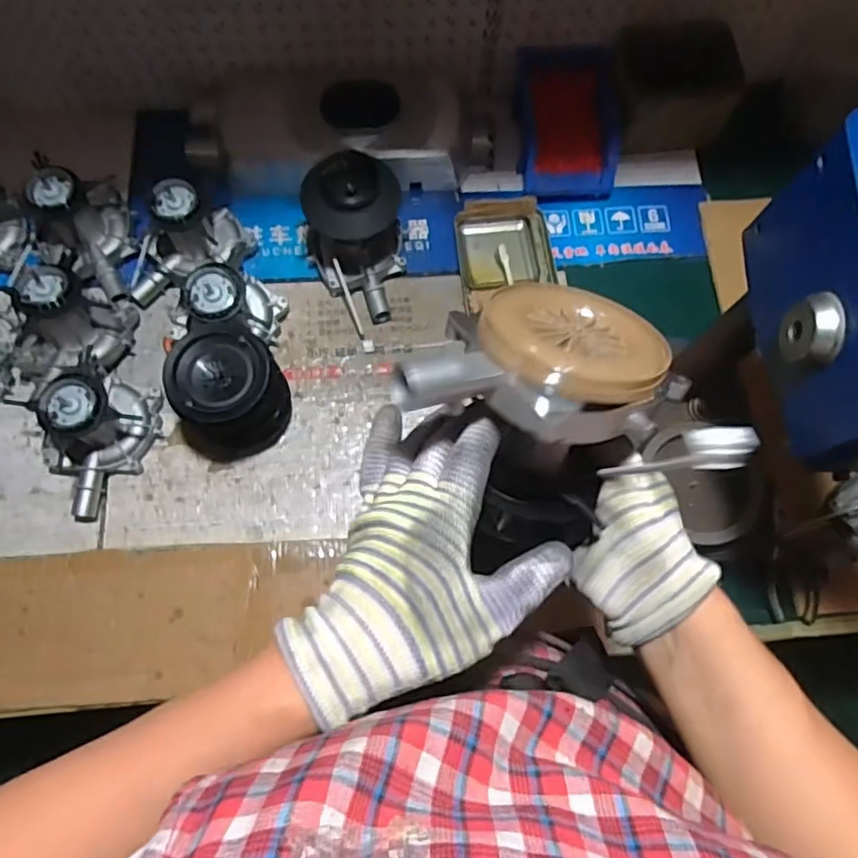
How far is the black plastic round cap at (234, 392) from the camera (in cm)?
63.5
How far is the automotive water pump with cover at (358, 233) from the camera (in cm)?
67.7
